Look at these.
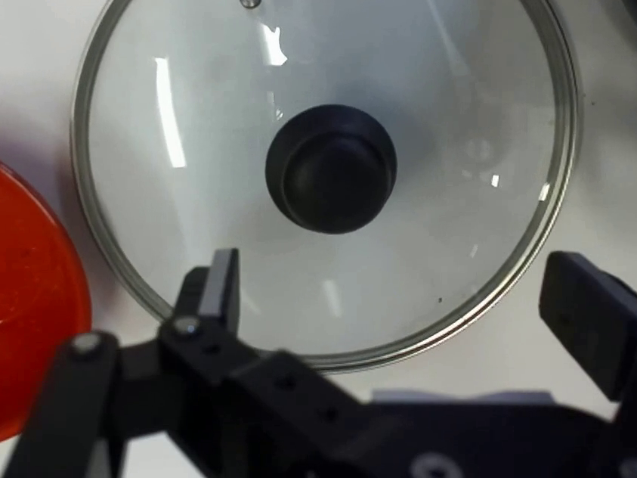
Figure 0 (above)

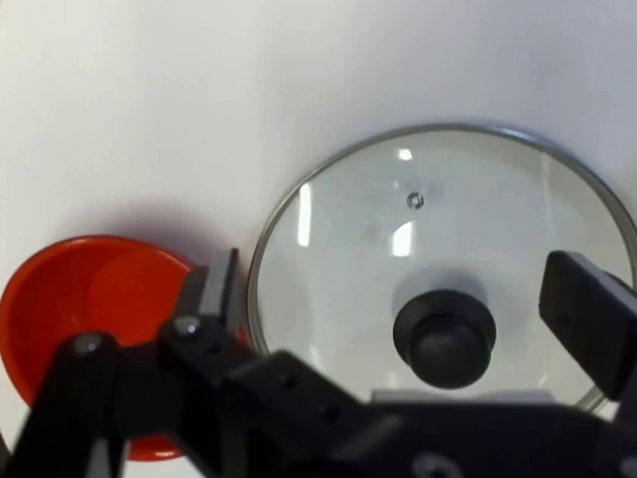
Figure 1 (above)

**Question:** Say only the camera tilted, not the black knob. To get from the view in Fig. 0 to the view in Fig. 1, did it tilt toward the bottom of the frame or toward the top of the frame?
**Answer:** toward the top of the frame

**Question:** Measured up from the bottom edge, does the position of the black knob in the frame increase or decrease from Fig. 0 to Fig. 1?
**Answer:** decrease

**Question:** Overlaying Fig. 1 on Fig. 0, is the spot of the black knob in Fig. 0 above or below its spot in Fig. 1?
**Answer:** above

